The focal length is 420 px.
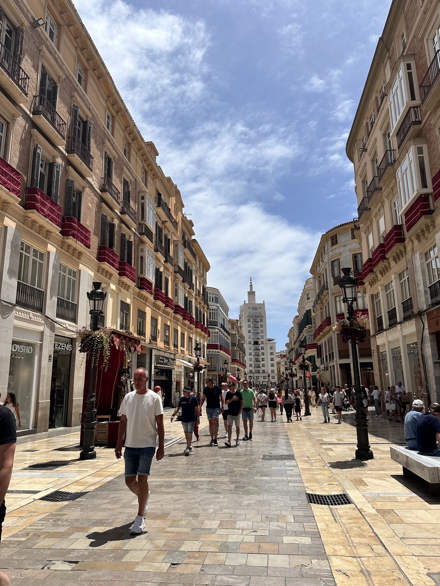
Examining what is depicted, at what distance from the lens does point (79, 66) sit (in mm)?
19922

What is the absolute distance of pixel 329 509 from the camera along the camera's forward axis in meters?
5.48

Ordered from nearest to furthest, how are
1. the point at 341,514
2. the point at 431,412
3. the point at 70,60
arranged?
1. the point at 341,514
2. the point at 431,412
3. the point at 70,60

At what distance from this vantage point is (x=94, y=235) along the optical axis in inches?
808

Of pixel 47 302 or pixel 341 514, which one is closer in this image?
pixel 341 514

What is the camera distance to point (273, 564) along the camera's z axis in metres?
3.80

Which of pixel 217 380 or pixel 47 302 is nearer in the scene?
pixel 47 302

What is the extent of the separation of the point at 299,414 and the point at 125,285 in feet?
39.2

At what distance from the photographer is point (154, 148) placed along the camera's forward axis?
1250 inches

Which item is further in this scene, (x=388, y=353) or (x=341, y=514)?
(x=388, y=353)

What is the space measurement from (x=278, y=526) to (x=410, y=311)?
15.7 metres

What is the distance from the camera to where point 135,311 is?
2611 centimetres

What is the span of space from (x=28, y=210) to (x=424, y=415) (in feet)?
43.4

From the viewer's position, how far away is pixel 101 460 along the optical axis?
374 inches

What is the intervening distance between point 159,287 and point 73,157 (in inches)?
559

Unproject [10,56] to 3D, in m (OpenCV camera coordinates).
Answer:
(-6.97, -7.87, 13.99)

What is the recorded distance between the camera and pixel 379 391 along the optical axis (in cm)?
2084

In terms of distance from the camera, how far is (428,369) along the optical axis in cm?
1617

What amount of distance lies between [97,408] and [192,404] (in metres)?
3.18

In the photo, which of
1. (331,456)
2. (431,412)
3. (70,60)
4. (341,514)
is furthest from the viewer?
(70,60)

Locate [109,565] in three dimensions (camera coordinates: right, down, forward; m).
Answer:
(-1.00, 2.47, 3.80)

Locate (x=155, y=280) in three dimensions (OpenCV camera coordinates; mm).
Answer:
(-4664, -879, 30266)

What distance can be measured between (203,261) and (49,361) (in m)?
36.6
